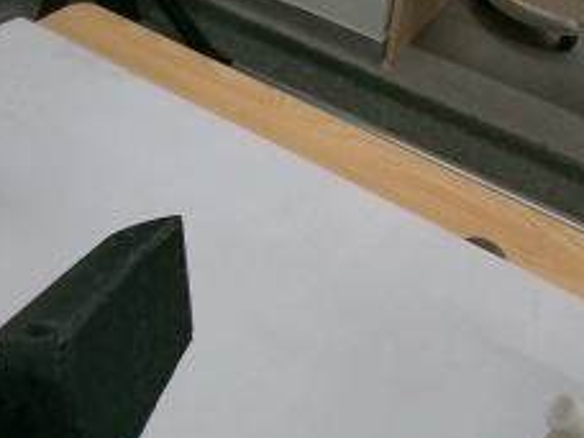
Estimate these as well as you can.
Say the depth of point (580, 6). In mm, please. 1231 mm
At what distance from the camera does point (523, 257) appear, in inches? 18.4 in
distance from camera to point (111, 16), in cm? 67.2 cm
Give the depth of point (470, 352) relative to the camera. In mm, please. 388 mm
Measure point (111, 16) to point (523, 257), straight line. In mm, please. 531 mm
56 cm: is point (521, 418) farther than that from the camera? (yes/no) No
